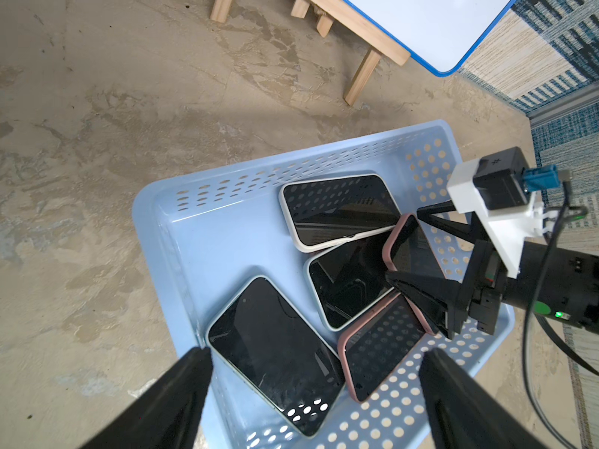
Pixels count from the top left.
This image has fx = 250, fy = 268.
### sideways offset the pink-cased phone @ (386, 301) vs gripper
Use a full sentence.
The lateral move that lines the hand up with the pink-cased phone @ (386, 301) is 7.9 cm right.

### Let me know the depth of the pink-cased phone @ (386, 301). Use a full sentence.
Relative to the camera, the pink-cased phone @ (386, 301) sits at a depth of 29.5 cm.

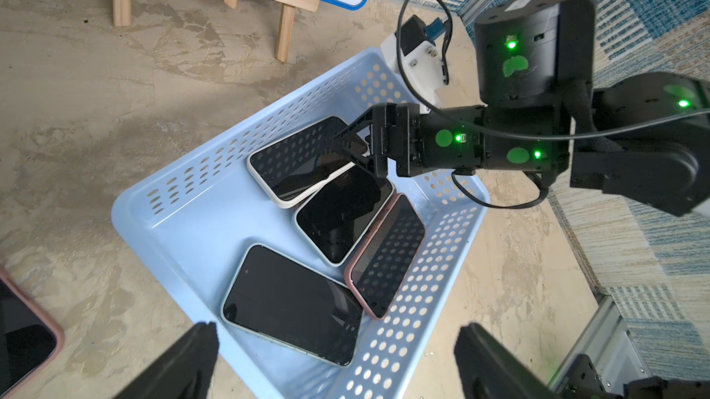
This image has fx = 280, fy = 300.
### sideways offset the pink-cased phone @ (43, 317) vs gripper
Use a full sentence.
The lateral move that lines the hand up with the pink-cased phone @ (43, 317) is 21.2 cm left.

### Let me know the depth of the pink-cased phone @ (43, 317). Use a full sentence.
Relative to the camera, the pink-cased phone @ (43, 317) sits at a depth of 19.5 cm.

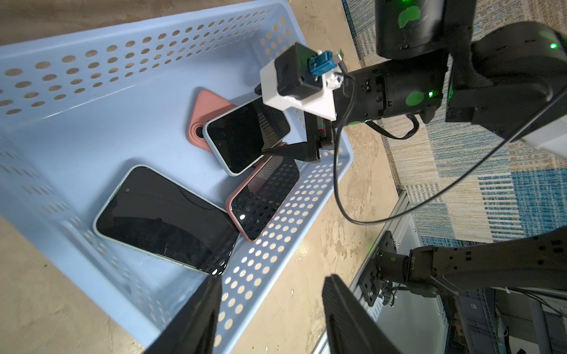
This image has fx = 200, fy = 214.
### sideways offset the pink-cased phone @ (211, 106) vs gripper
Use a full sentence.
The lateral move that lines the hand up with the pink-cased phone @ (211, 106) is 8.4 cm left.

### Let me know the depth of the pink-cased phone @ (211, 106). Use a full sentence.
Relative to the camera, the pink-cased phone @ (211, 106) sits at a depth of 26.5 cm.

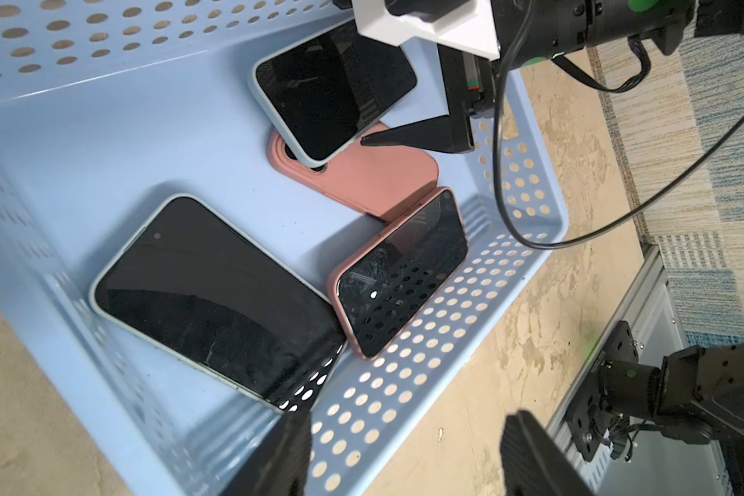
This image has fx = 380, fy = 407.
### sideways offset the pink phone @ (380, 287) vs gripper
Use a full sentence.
The lateral move that lines the hand up with the pink phone @ (380, 287) is 2.3 cm left.

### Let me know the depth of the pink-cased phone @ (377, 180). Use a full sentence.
Relative to the camera, the pink-cased phone @ (377, 180) sits at a depth of 30.1 cm.

